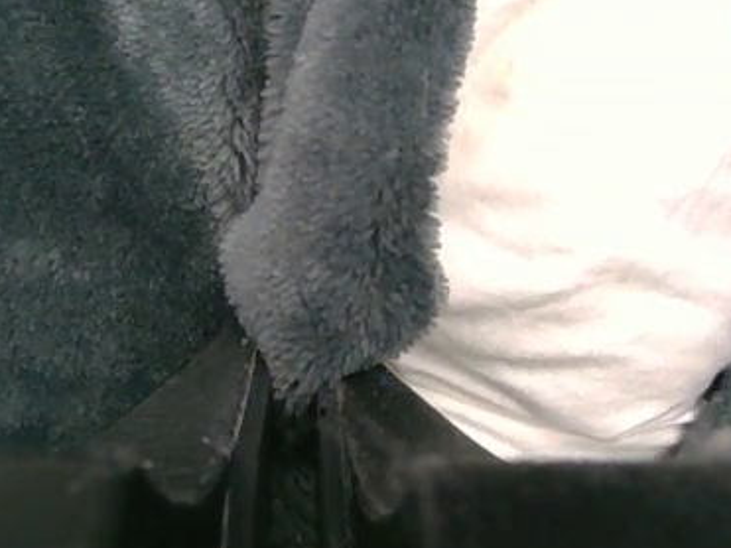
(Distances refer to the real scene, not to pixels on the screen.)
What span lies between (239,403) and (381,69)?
43 millimetres

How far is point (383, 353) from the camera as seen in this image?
113 mm

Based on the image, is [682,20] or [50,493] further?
[682,20]

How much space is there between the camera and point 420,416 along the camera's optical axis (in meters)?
0.094

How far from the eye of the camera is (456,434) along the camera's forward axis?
0.295ft

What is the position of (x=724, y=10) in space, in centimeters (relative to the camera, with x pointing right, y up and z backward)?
(5.2, 3.8, -12.4)

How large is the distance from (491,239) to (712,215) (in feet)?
0.113

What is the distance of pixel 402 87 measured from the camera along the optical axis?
10.5cm

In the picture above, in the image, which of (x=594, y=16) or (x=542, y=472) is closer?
(x=542, y=472)

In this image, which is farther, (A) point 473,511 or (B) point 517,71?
(B) point 517,71

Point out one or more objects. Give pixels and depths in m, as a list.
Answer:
- pillow (611,160): 0.118 m

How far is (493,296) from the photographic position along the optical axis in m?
0.120

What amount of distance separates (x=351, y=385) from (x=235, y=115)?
0.042 meters

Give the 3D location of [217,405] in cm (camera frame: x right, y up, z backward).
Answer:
(-1.6, -1.4, -9.4)

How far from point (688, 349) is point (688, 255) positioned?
1.5 cm

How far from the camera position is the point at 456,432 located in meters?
0.090

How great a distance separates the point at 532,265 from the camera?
0.119 metres

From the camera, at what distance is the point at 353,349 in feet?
0.362
